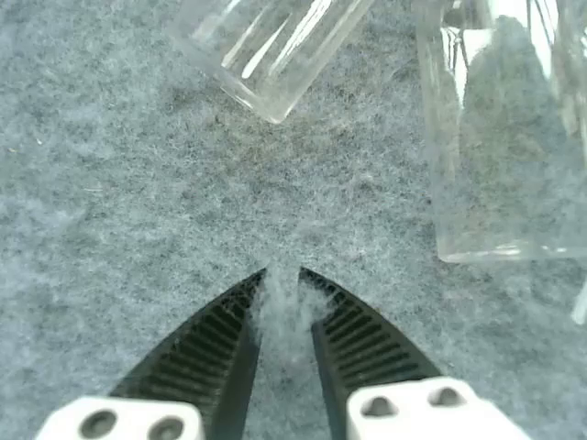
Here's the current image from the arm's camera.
Camera distance of the spot at pixel column 123, row 247? A rough figure will do. Tell me briefly. Answer: Approximately 14 cm.
Estimate depth: the spot at pixel column 49, row 91. A rough figure will do. Tell me briefly. Answer: 15 cm.
what depth is the spot at pixel column 503, row 24 at
A rough figure will do. Tell me briefly. Answer: About 14 cm.
Tell me how far into the scene the spot at pixel column 437, row 40 sits, measured from the camera. A rough figure will do. Tell me briefly. Answer: The spot at pixel column 437, row 40 sits about 14 cm away.
Please tell me the depth of the spot at pixel column 561, row 197 as seen from the camera. A rough figure will do. Tell me briefly. Answer: Its depth is about 14 cm.
So how far away from us is the spot at pixel column 487, row 195 in this picture? A rough figure will do. Tell me briefly. Answer: The spot at pixel column 487, row 195 sits about 14 cm away.
